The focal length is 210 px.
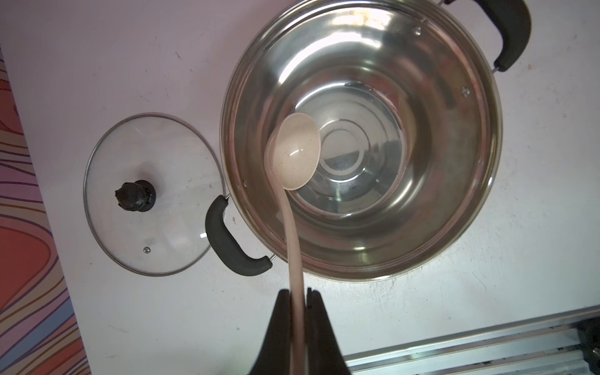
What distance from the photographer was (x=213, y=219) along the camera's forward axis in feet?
0.686

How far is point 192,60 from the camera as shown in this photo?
0.332 metres

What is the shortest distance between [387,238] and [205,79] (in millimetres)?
343

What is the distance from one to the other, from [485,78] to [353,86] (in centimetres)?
14.8

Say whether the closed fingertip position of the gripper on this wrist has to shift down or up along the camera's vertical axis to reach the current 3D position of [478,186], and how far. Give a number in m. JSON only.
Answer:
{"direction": "up", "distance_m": 0.048}

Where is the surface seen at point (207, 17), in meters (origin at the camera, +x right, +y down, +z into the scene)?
(-0.146, -0.244, 0.328)

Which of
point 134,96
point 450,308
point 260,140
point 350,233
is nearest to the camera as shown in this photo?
point 260,140

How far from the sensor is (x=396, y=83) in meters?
0.269

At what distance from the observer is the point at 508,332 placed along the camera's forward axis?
11.84 inches

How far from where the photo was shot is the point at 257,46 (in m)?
0.212

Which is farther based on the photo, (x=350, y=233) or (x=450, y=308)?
(x=450, y=308)

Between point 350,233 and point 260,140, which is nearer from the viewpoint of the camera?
point 260,140

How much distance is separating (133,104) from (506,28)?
48.3 centimetres

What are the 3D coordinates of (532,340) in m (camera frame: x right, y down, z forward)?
(0.329, 0.208, 0.298)

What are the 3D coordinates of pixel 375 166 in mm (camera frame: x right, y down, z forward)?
(110, -25, 312)

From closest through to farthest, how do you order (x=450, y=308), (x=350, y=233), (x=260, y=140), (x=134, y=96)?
(x=260, y=140)
(x=350, y=233)
(x=450, y=308)
(x=134, y=96)

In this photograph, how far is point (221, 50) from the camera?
32.7 centimetres

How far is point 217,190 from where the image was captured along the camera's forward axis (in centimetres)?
33.4

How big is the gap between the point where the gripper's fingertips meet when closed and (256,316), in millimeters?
304

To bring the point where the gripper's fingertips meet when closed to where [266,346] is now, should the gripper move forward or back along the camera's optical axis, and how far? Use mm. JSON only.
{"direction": "back", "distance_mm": 30}

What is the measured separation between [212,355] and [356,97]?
1.502 feet

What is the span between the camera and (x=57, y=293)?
37.9cm

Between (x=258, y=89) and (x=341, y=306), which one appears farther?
(x=341, y=306)

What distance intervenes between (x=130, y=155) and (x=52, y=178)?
0.511 ft

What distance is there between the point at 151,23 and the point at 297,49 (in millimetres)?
280

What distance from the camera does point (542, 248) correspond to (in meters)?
0.293

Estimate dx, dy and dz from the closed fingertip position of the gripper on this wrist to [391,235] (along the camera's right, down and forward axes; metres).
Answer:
(0.108, 0.007, 0.158)
